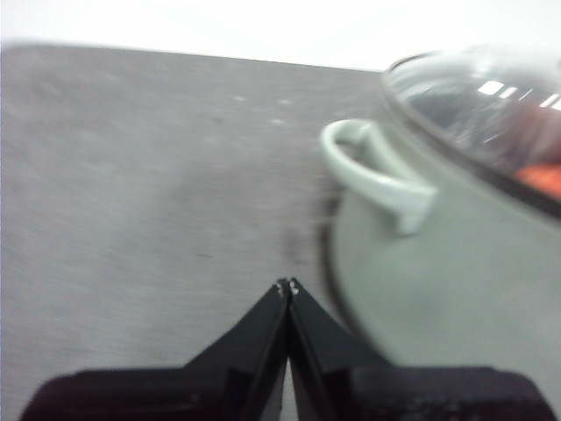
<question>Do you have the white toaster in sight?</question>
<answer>no</answer>
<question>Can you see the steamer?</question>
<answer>yes</answer>
